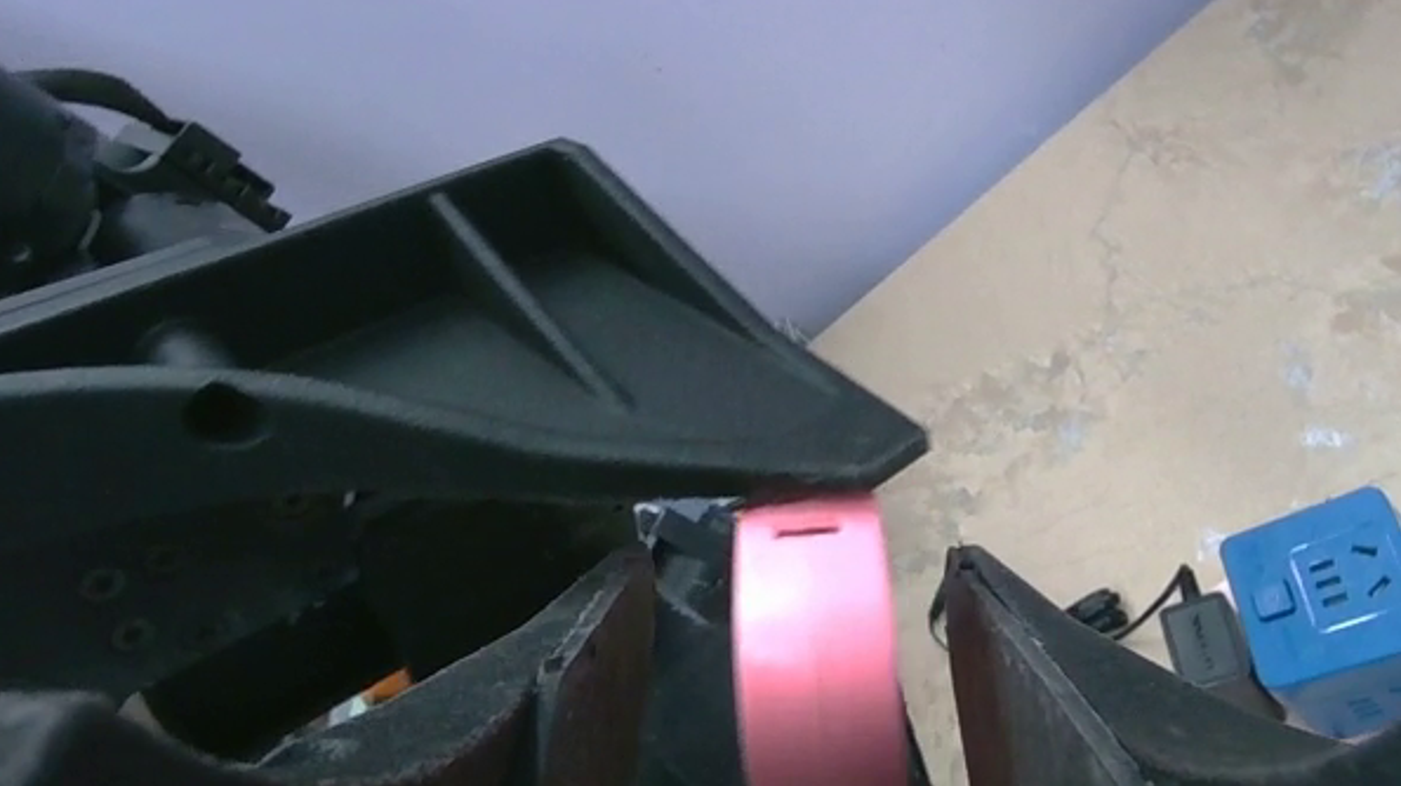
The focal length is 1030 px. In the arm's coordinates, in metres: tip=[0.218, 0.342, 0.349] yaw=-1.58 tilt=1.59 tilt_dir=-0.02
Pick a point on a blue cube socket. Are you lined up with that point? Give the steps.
Blue cube socket: at (1345, 608)
Going straight down, the gripper lands at: (799, 539)
Offset right in the picture: about 0.027 m
Offset up in the picture: about 0.091 m (as if seen from straight overhead; perspective puts the point's pixel below the landing spot)
Picture right, in the arm's axes = (cos(yaw), sin(yaw)) = (cos(-1.58), sin(-1.58)) = (-0.009, -1.000)
Picture up, in the arm's axes = (-sin(yaw), cos(yaw)) = (1.000, -0.009)
Move = offset right * picture right + offset up * picture up = 0.027 * (-0.009, -1.000) + 0.091 * (1.000, -0.009) = (0.091, -0.028) m
New position = tip + move = (0.218, 0.342) + (0.091, -0.028) = (0.309, 0.314) m
Distance to move = sqrt(0.091^2 + (-0.028)^2) = 0.095 m
Lined up (within 0.02 m)? 0.095 >= 0.02, so no
